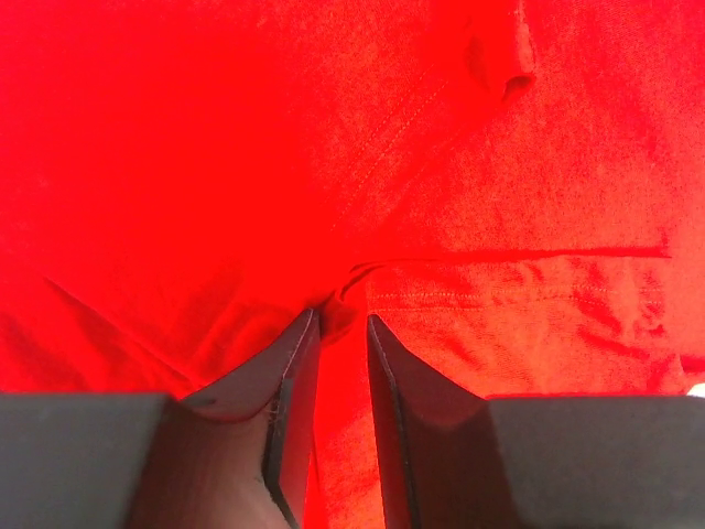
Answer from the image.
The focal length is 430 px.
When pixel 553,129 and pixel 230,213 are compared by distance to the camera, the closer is pixel 230,213.
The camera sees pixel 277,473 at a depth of 6.1 centimeters.
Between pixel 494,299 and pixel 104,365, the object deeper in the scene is pixel 494,299.
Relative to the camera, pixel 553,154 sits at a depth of 15.7 centimeters.
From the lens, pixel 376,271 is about 15.5 centimeters away.
